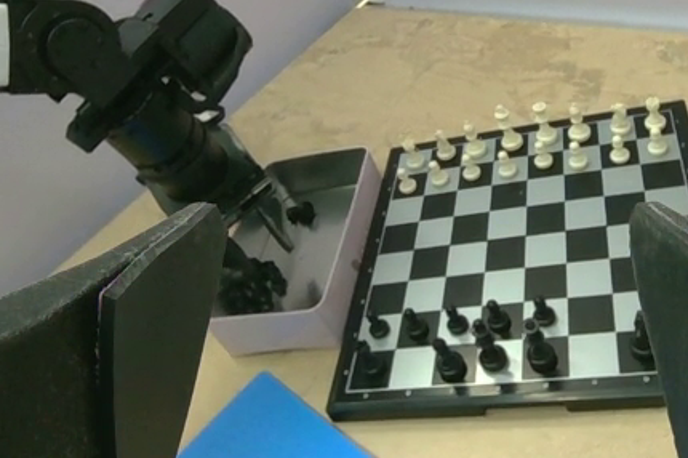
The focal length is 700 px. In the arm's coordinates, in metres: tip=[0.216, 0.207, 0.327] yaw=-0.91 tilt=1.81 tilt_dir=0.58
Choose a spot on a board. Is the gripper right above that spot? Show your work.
Board: pixel (506, 239)
Where the gripper would land: below the image
Offset right in the image: about -0.031 m
Offset up in the image: about 0.290 m
Image right, in the arm's axes = (cos(yaw), sin(yaw)) = (cos(-0.91), sin(-0.91)) = (0.614, -0.790)
Image up, in the arm's axes = (-sin(yaw), cos(yaw)) = (0.790, 0.614)
Move = offset right * image right + offset up * image up = -0.031 * (0.614, -0.790) + 0.290 * (0.790, 0.614) = (0.210, 0.203) m
Target = tip + move = (0.216, 0.207) + (0.210, 0.203) = (0.426, 0.410) m
Length of the move = sqrt(0.210^2 + 0.203^2) = 0.292 m
Lined up (within 0.02 m)? 0.292 >= 0.02, so no
